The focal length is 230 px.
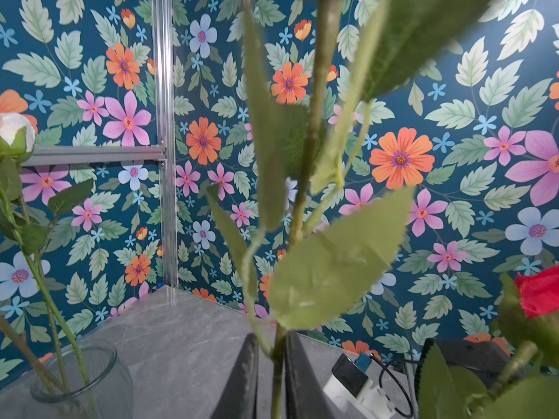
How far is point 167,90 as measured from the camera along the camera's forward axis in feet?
2.123

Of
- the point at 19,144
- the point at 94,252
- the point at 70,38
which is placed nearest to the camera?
the point at 19,144

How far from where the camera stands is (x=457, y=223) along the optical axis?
1.617ft

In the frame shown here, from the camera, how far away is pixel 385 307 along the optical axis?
0.584m

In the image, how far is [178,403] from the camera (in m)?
0.424

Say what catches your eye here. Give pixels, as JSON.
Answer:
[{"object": "clear vase", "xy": [78, 377]}]

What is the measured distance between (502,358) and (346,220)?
0.255 m

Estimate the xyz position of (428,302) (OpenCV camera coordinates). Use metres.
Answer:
(0.343, 0.200, 0.546)

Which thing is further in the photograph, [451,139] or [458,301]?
[458,301]

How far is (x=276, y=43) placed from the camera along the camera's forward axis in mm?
535

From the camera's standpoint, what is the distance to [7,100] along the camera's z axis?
1.242 ft

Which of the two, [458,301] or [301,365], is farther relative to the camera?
[458,301]

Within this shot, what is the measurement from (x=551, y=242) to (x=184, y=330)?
791 millimetres

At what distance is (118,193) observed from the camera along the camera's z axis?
590mm

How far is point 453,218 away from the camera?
19.42 inches

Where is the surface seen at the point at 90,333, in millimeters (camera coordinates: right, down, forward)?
(-456, 281, 549)

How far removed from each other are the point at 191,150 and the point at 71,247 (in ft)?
1.178

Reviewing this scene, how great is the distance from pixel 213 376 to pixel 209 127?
22.11 inches
